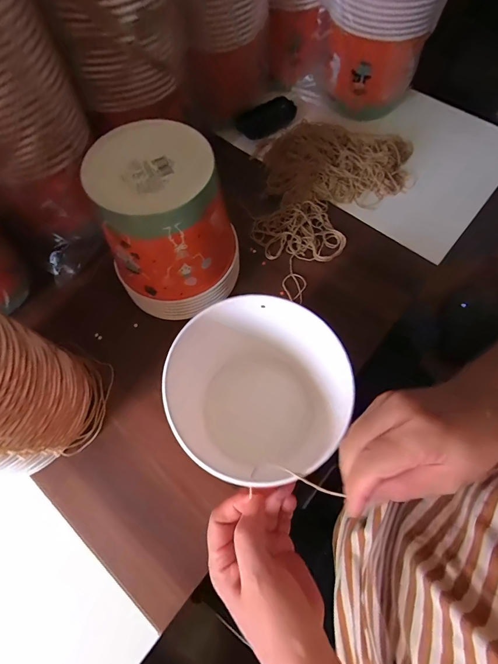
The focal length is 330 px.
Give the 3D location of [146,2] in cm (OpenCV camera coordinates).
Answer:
(-10.9, -35.0, 35.0)

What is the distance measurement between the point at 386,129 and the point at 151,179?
572 millimetres

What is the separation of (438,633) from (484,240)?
95.8 cm

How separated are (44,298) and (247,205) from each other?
0.331 metres

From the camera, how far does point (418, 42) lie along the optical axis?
0.570m

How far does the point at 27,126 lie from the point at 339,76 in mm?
522

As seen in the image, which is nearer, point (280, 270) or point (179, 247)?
point (179, 247)

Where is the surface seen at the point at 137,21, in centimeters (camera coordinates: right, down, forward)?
(-12.1, -33.9, 36.0)

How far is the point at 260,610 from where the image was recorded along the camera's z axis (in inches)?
8.58

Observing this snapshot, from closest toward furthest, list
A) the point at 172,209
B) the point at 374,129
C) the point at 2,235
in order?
the point at 172,209, the point at 2,235, the point at 374,129

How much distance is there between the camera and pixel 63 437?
365mm

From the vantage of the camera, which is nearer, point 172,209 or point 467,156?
point 172,209

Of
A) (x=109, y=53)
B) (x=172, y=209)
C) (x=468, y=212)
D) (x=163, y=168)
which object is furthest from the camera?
(x=468, y=212)

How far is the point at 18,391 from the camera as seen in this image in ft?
0.969

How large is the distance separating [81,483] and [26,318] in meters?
0.243

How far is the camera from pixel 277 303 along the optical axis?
0.319 m

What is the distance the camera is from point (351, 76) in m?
0.564

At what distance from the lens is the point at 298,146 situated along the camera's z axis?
53.1 centimetres

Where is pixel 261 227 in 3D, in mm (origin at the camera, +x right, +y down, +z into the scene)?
(20, -164, 517)

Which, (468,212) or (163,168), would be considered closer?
(163,168)

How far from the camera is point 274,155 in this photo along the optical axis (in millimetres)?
529

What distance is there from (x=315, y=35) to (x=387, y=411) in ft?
2.061

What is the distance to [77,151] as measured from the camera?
400mm
